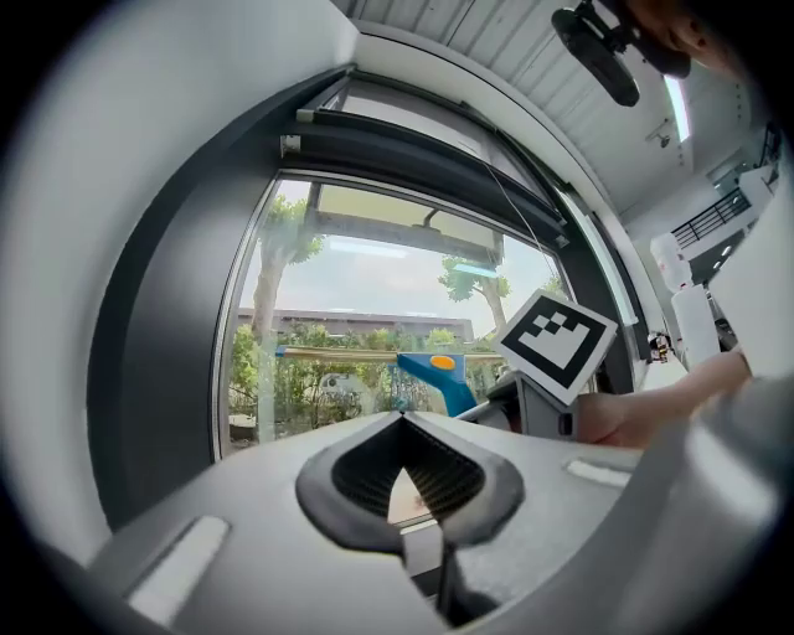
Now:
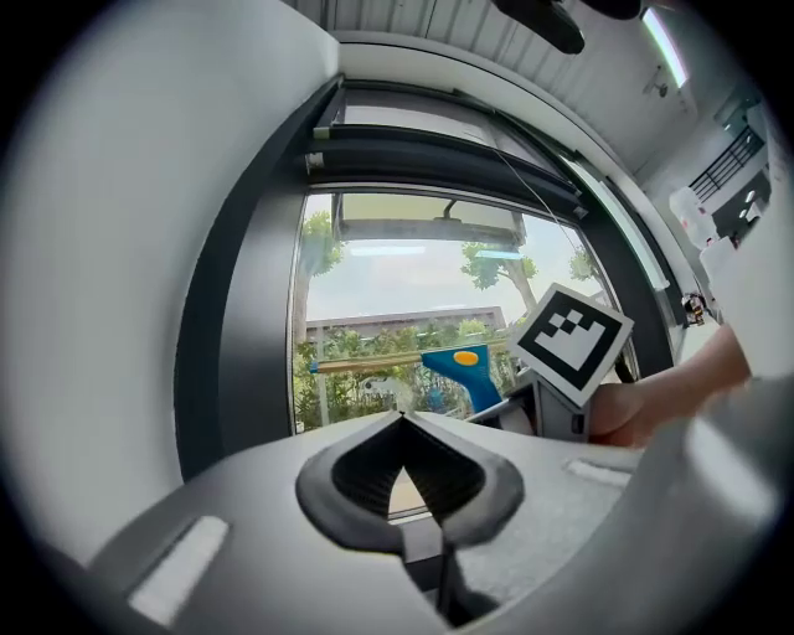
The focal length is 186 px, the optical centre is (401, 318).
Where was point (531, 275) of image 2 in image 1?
[504, 295]
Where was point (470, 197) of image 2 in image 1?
[455, 210]
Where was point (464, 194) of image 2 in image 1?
[449, 205]
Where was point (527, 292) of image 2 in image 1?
[498, 309]
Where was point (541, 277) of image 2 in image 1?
[513, 297]
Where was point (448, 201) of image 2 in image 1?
[430, 210]
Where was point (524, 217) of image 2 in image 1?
[504, 238]
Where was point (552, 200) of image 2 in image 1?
[537, 225]
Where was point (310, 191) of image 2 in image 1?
[281, 175]
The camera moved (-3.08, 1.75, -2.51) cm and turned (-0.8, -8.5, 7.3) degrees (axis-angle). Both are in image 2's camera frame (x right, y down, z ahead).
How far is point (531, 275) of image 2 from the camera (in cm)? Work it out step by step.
In image 1: (504, 295)
Lens distortion: too large to triangulate
Estimated depth ≈ 40.6 cm
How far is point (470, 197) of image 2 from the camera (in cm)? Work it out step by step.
In image 1: (455, 210)
Lens distortion: too large to triangulate
Estimated depth ≈ 38.6 cm
